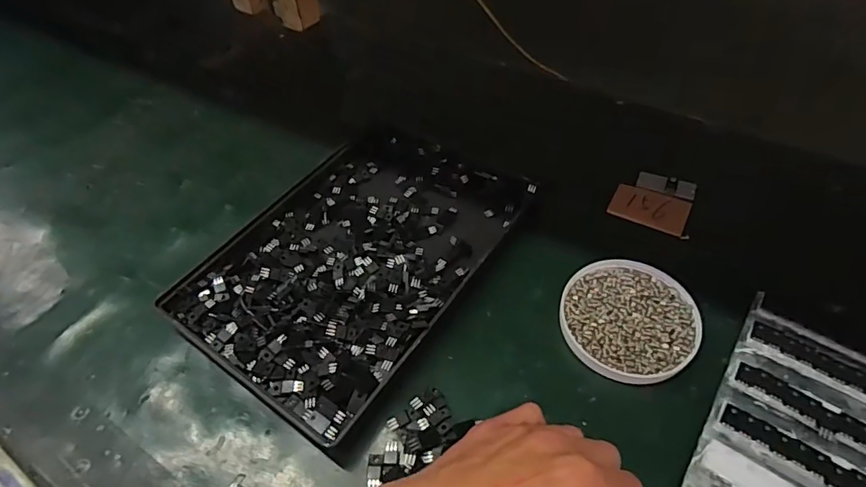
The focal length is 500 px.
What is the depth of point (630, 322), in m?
0.375
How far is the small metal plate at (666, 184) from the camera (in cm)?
47.6
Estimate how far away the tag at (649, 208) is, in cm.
46.1
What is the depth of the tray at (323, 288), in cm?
43.3
